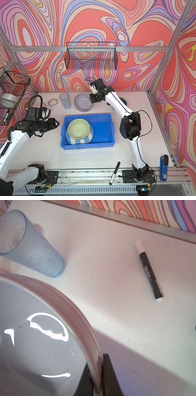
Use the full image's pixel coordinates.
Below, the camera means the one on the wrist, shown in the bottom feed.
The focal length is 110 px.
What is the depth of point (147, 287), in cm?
25.6
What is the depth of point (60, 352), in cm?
12.5
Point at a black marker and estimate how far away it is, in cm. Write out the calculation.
Pixel: (149, 271)
Endpoints: (138, 241), (160, 300)
Apparent size = √((160 − 138)² + (300 − 241)²) = 63 px
Physical size ≈ 14.3 cm
Depth = focal length × physical size ÷ apparent size = 110 × 14.3 ÷ 63 = 25.0 cm
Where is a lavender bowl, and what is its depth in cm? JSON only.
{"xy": [7, 335], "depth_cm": 12.0}
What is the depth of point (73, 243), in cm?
32.7
